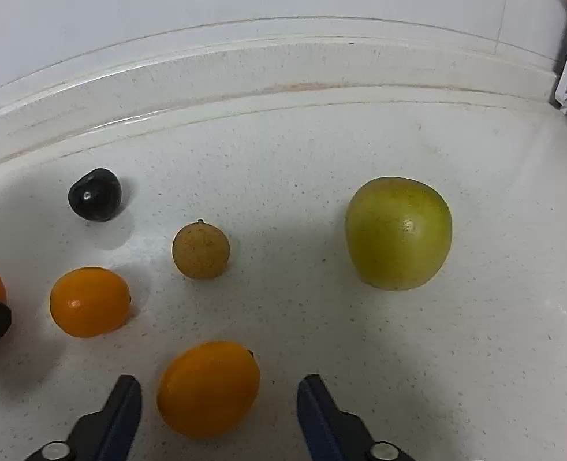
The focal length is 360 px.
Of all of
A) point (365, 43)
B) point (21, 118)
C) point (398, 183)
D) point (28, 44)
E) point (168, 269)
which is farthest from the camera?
point (365, 43)

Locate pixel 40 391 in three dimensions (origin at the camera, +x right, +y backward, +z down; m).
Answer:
(-0.104, -0.116, 0.068)

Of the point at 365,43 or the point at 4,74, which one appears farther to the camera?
the point at 365,43

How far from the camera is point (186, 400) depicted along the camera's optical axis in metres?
0.100

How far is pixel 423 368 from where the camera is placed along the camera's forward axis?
13.6 cm

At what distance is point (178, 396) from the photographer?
101mm

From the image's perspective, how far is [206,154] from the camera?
0.225 meters

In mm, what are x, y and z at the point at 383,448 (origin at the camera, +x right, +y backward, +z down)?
(26, -72, 50)

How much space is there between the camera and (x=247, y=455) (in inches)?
4.33

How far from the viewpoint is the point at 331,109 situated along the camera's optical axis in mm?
270

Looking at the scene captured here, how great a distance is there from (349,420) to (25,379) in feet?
0.460

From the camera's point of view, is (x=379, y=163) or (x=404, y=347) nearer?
(x=404, y=347)

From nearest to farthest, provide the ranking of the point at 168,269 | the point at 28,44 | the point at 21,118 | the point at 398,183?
the point at 398,183, the point at 168,269, the point at 28,44, the point at 21,118

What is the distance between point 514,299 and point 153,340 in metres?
0.185

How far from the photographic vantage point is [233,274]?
16.3cm

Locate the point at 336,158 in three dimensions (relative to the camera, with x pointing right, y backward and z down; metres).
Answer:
(0.035, -0.226, -0.047)

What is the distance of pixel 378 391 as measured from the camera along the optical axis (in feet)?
0.423

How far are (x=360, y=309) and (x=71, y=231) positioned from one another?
16.1cm

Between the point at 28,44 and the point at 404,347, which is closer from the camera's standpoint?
the point at 404,347

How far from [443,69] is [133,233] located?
31.8 centimetres

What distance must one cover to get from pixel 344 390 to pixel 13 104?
0.303m

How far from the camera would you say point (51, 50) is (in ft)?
0.669

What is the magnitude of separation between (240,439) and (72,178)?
19.9cm
